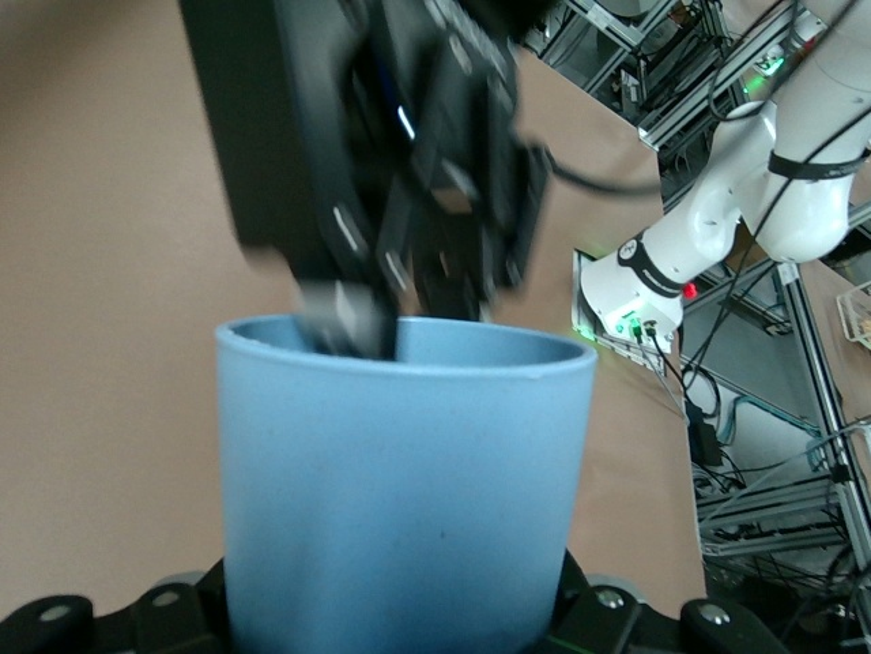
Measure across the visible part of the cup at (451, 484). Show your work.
Actual size: about 8.2 cm
Edges: (222, 484), (577, 484)
Size in the image = 577 - 222 = 355 px
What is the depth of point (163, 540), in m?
0.488
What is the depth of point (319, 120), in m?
0.109
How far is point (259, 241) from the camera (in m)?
0.117
